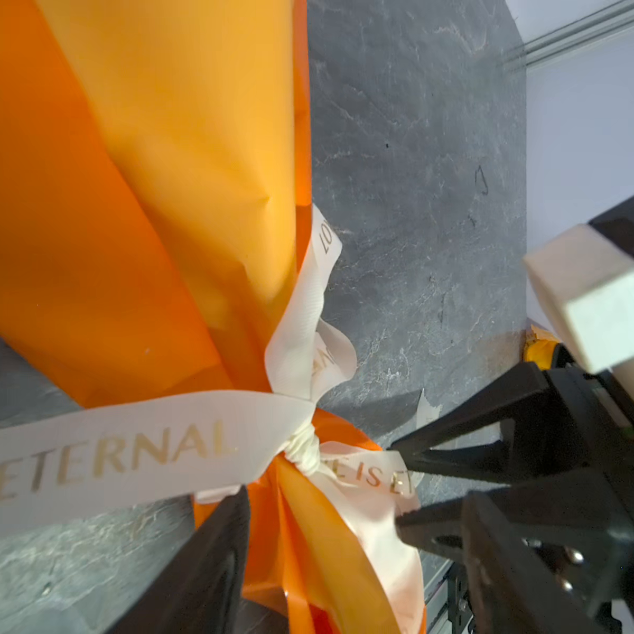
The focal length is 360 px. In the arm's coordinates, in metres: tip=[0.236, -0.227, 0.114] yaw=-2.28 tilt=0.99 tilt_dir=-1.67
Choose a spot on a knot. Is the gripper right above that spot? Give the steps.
Knot: pixel (300, 445)
Going straight down, the gripper lands at: (160, 440)
Error right in the picture ≈ 0.024 m
Error up in the picture ≈ 0.005 m
Picture right, in the arm's axes = (cos(yaw), sin(yaw)) = (cos(-2.28), sin(-2.28)) = (-0.651, -0.759)
Picture up, in the arm's axes = (-sin(yaw), cos(yaw)) = (0.759, -0.651)
Move = error right * picture right + error up * picture up = 0.024 * (-0.651, -0.759) + 0.005 * (0.759, -0.651) = (-0.012, -0.021) m
New position = tip + move = (0.236, -0.227) + (-0.012, -0.021) = (0.224, -0.248) m
Length of the move = sqrt((-0.012)^2 + (-0.021)^2) = 0.024 m
Lined up (within 0.02 m)? 0.024 >= 0.02, so no
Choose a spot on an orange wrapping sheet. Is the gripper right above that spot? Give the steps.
Orange wrapping sheet: pixel (131, 152)
Going straight down, the gripper lands at: (160, 440)
Error right in the picture ≈ -0.036 m
Error up in the picture ≈ 0.091 m
Picture right, in the arm's axes = (cos(yaw), sin(yaw)) = (cos(-2.28), sin(-2.28)) = (-0.651, -0.759)
Picture up, in the arm's axes = (-sin(yaw), cos(yaw)) = (0.759, -0.651)
Move = error right * picture right + error up * picture up = -0.036 * (-0.651, -0.759) + 0.091 * (0.759, -0.651) = (0.093, -0.032) m
New position = tip + move = (0.236, -0.227) + (0.093, -0.032) = (0.329, -0.259) m
Length of the move = sqrt(0.093^2 + (-0.032)^2) = 0.098 m
Lined up (within 0.02 m)? 0.098 >= 0.02, so no
